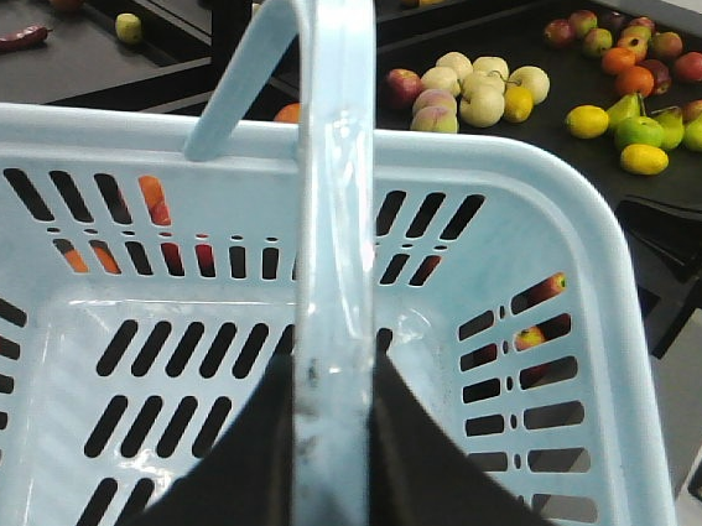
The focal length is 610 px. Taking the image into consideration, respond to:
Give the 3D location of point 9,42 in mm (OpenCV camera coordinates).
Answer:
(-645, -416, 1133)

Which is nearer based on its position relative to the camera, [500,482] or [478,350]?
[500,482]

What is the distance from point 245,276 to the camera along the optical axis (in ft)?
1.055

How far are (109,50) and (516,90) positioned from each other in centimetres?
82.5

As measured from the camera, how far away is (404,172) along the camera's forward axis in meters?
0.237

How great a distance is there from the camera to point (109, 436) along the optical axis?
30.6 centimetres

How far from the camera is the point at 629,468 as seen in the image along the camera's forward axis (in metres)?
0.209

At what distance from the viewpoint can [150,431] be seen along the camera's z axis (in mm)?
309

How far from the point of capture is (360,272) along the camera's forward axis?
0.325ft

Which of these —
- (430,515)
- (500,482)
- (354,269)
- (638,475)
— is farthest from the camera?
(500,482)

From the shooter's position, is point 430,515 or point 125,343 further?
point 125,343

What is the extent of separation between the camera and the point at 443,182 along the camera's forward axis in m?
0.238

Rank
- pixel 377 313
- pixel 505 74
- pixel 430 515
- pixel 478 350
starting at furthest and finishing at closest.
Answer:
pixel 505 74
pixel 377 313
pixel 478 350
pixel 430 515

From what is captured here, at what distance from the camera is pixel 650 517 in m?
0.200

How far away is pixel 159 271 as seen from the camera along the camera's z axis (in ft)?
1.030

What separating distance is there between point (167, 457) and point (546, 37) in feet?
5.131

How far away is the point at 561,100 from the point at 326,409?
137.4 centimetres

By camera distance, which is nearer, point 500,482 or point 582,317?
point 582,317

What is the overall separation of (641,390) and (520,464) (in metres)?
0.072

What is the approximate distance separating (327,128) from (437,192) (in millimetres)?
161

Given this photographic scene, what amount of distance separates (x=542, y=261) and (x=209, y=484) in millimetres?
201

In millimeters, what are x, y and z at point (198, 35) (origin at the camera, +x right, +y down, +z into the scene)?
(-294, -440, 1167)

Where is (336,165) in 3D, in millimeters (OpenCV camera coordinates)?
(-3, -17, 106)
